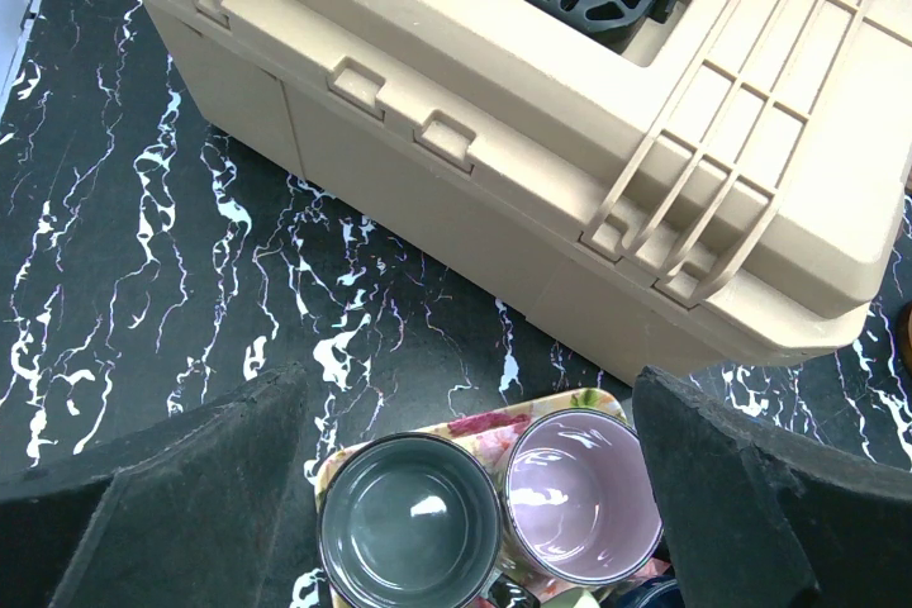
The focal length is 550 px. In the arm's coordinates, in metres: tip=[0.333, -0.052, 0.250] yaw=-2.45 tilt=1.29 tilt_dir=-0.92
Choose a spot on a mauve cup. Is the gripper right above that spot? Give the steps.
Mauve cup: at (575, 487)
Where the gripper would land: (422, 461)
Gap right in the image ≈ 0.088 m
Gap up in the image ≈ -0.012 m
Image right, in the arm's axes = (cos(yaw), sin(yaw)) = (cos(-2.45), sin(-2.45)) = (-0.770, -0.638)
Image up, in the arm's axes = (-sin(yaw), cos(yaw)) = (0.638, -0.770)
Move = gap right · image right + gap up · image up = 0.088 · (-0.770, -0.638) + (-0.012) · (0.638, -0.770) = (-0.075, -0.047) m
Target = tip + move = (0.333, -0.052) + (-0.075, -0.047) = (0.258, -0.099) m
Distance to move = √((-0.075)² + (-0.047)²) = 0.089 m
Lined up (within 0.02 m)? 0.089 ≥ 0.02, so no
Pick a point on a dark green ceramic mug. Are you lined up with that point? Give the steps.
Dark green ceramic mug: at (411, 512)
Where the gripper would land: (422, 461)
Gap right in the image ≈ -0.003 m
Gap up in the image ≈ -0.024 m
Image right, in the arm's axes = (cos(yaw), sin(yaw)) = (cos(-2.45), sin(-2.45)) = (-0.770, -0.638)
Image up, in the arm's axes = (-sin(yaw), cos(yaw)) = (0.638, -0.770)
Move = gap right · image right + gap up · image up = -0.003 · (-0.770, -0.638) + (-0.024) · (0.638, -0.770) = (-0.013, 0.020) m
Target = tip + move = (0.333, -0.052) + (-0.013, 0.020) = (0.320, -0.032) m
Distance to move = √((-0.013)² + 0.020²) = 0.024 m
Lined up (within 0.02 m)? 0.024 ≥ 0.02, so no
